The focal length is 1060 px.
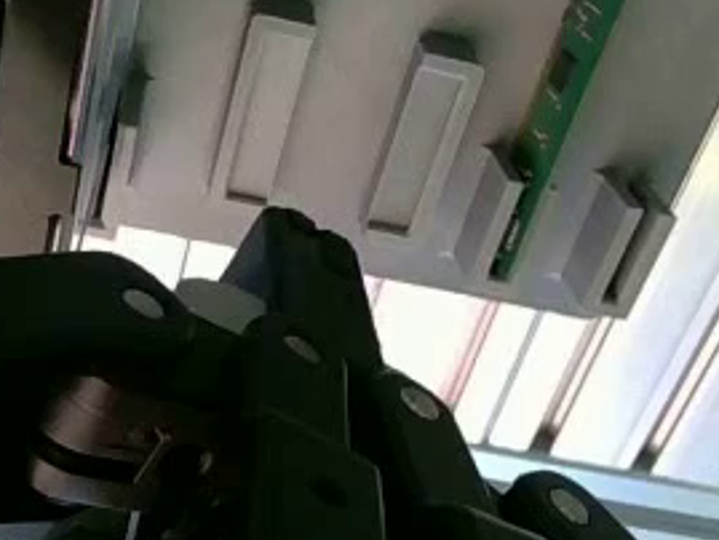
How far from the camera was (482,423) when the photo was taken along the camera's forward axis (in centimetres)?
37.9

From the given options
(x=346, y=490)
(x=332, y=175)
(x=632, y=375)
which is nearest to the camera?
(x=346, y=490)

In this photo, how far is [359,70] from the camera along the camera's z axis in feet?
0.99

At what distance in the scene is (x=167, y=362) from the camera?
10.9 centimetres

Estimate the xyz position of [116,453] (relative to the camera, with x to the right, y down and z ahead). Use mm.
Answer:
(-26, 19, 109)

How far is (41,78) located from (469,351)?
0.24 meters

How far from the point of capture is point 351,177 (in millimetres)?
318

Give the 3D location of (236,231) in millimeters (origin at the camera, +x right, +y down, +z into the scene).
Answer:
(-38, -12, 324)

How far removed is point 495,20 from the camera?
0.988ft

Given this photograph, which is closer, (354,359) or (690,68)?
(354,359)

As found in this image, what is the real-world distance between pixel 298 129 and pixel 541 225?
82 millimetres

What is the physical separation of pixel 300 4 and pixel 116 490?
20.5 cm

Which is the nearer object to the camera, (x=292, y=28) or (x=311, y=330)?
(x=311, y=330)

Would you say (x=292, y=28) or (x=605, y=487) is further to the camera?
(x=605, y=487)

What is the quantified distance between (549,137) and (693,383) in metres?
0.13

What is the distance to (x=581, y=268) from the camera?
0.33m

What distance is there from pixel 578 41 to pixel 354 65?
60mm

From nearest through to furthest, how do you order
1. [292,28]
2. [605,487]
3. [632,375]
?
[292,28] < [632,375] < [605,487]

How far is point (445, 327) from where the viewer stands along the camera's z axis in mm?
358

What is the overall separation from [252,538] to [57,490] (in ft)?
0.11

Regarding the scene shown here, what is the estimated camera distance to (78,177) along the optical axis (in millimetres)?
154

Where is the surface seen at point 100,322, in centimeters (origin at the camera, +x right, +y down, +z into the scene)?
(-2.6, 0.5, 10.4)

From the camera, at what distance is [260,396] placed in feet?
0.35
